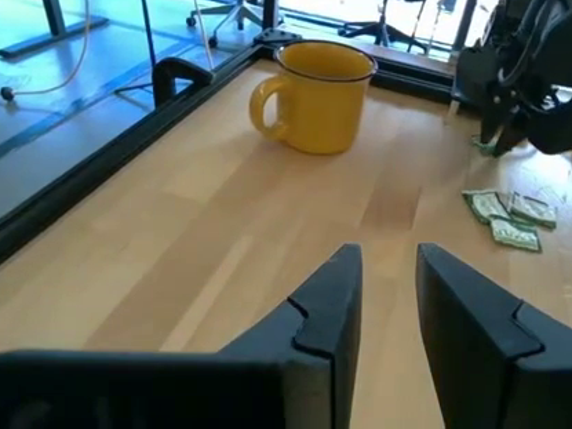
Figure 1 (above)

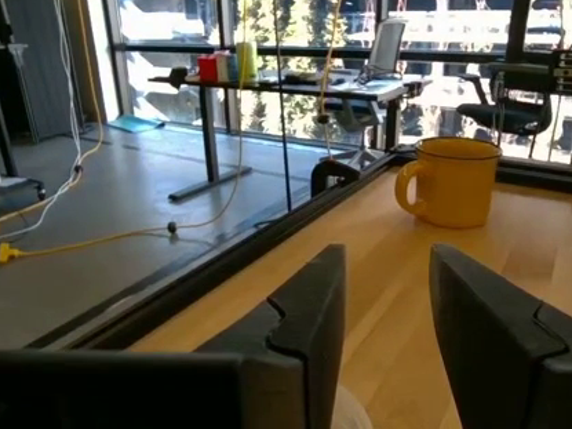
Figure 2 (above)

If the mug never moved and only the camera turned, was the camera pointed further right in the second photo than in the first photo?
No
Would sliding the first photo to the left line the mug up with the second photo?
No
